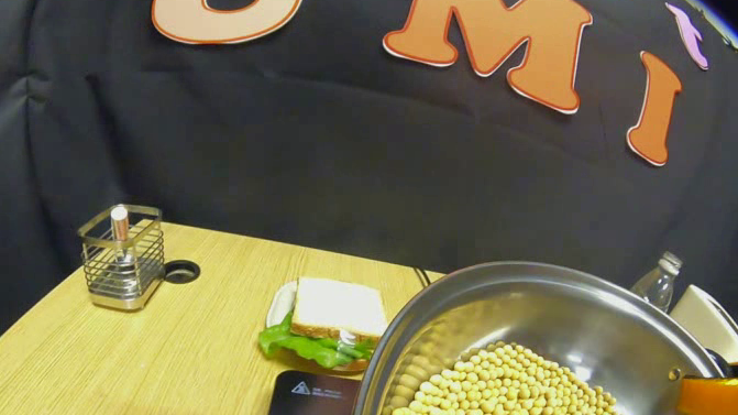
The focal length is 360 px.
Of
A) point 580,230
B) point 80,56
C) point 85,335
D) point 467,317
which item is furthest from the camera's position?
point 580,230

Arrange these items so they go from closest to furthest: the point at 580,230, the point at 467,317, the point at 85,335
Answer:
the point at 467,317 → the point at 85,335 → the point at 580,230

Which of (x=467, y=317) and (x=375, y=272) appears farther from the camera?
(x=375, y=272)

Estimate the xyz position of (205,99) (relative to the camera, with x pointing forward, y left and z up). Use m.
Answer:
(0.567, 0.280, 0.238)

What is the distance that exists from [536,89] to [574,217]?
1.023 feet

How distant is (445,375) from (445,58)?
56.2 centimetres

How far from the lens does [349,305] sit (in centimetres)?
38.1

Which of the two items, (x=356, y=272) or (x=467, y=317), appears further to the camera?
(x=356, y=272)

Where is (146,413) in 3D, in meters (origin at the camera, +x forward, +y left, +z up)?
(0.200, 0.181, -0.189)

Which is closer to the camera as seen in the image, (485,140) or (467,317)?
(467,317)

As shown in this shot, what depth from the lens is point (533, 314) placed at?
0.220 meters

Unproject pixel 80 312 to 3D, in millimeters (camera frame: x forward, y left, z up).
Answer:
(281, 322, -119)

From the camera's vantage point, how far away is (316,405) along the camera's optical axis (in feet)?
0.737

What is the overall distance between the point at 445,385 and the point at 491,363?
0.141 feet

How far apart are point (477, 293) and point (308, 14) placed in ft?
1.855

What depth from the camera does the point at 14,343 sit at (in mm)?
195

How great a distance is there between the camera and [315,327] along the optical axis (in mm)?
323

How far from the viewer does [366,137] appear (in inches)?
24.12

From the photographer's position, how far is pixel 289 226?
0.671 meters

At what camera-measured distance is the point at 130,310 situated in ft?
1.033

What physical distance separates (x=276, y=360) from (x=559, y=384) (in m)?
0.268

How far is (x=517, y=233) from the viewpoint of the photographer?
0.699 m

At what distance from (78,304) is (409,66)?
2.069 ft
